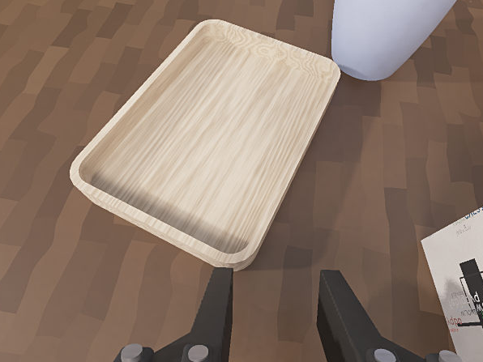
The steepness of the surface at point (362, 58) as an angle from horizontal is 79°.
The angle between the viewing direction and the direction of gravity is 26°.
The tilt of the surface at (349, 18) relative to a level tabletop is 83°.
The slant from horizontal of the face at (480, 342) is 90°.
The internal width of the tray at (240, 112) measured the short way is 10 centimeters.
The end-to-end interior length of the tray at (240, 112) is 14 centimeters.
